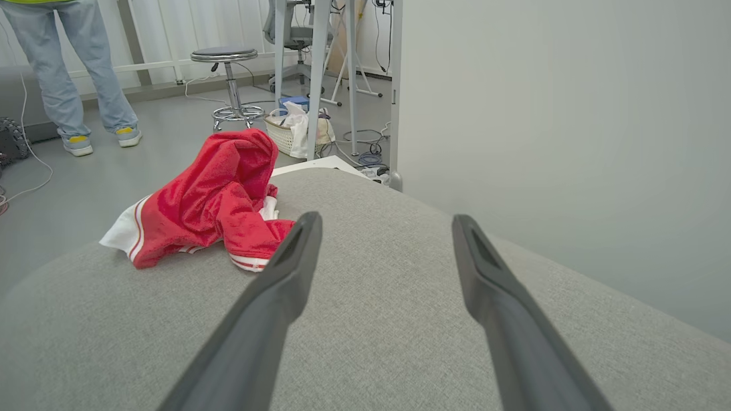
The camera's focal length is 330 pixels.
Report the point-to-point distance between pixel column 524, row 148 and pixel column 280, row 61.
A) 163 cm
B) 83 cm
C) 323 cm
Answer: A) 163 cm
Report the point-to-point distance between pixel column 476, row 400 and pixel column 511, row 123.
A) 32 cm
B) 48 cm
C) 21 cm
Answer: B) 48 cm
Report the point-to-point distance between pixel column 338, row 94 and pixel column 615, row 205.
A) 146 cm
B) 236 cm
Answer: B) 236 cm
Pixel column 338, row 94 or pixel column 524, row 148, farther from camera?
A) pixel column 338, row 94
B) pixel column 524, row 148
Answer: A) pixel column 338, row 94
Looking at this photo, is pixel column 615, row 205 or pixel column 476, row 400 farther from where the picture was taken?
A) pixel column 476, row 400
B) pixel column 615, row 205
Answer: B) pixel column 615, row 205
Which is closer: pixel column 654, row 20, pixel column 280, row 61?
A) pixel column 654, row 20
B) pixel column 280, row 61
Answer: A) pixel column 654, row 20
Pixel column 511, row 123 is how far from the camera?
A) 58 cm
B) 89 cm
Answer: A) 58 cm
